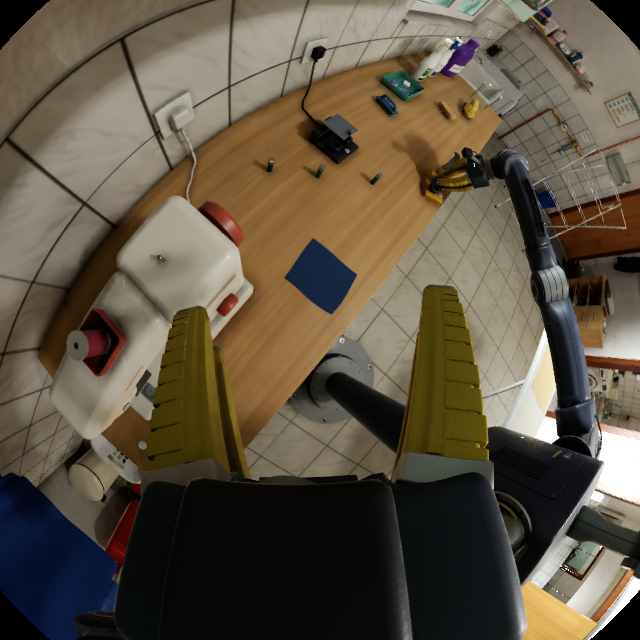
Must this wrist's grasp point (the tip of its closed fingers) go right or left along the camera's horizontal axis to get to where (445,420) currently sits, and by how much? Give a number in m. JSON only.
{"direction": "right", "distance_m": 0.038}

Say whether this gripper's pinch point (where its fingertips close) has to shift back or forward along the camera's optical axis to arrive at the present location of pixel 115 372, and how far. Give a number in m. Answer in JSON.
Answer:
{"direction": "forward", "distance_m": 0.072}

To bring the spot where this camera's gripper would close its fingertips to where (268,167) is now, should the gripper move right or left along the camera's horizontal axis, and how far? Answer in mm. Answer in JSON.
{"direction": "left", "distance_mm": 120}

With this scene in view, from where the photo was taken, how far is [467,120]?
2.498 feet

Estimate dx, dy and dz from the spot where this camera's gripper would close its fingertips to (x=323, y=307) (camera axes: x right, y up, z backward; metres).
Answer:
(0.011, 0.032, -0.428)

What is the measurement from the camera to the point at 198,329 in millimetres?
115

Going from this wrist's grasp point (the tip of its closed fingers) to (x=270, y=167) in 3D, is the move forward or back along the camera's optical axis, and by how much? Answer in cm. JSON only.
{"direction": "forward", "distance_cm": 36.8}

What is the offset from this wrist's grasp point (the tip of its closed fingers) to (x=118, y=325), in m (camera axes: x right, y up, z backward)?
(-0.223, -0.003, -0.073)

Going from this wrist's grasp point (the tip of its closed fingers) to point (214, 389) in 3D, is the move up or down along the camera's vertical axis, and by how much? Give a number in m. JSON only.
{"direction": "down", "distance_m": 0.024}

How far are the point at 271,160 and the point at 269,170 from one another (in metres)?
0.039

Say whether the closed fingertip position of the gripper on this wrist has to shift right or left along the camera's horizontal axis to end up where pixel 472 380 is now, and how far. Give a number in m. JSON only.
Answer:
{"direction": "right", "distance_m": 0.053}

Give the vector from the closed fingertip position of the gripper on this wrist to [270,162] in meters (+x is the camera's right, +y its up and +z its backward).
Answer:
(-0.111, 0.365, -0.347)

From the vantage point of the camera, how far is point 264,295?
54.0 centimetres

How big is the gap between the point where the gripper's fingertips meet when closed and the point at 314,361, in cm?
43.3

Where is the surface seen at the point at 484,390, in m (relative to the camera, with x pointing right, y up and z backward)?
(1.479, -0.634, -1.876)

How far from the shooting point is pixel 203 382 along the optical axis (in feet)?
0.276

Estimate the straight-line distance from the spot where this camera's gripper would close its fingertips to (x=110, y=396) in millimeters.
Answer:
272

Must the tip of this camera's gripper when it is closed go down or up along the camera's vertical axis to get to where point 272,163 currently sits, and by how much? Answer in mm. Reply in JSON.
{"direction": "up", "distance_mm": 366}
